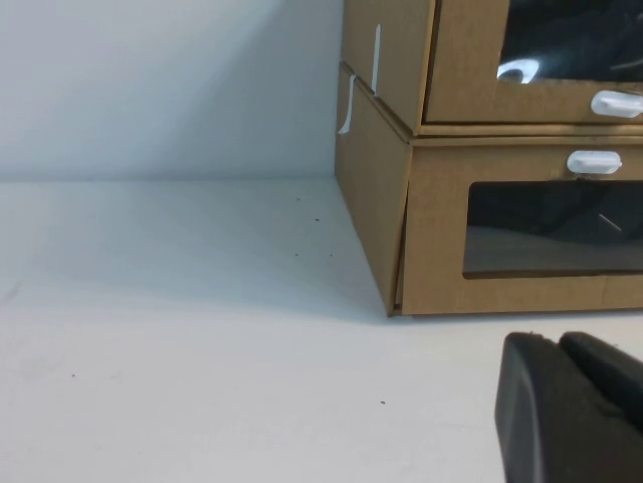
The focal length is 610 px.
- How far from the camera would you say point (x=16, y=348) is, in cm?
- Maybe 43.2 centimeters.
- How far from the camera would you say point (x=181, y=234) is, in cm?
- Maybe 60.4 centimeters.
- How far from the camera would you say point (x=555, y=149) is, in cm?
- Maybe 42.7 centimeters.
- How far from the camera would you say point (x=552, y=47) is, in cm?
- Maybe 39.7 centimeters.
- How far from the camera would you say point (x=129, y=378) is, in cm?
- Maybe 40.4 centimeters.
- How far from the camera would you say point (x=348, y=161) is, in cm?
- Maybe 65.8 centimeters.
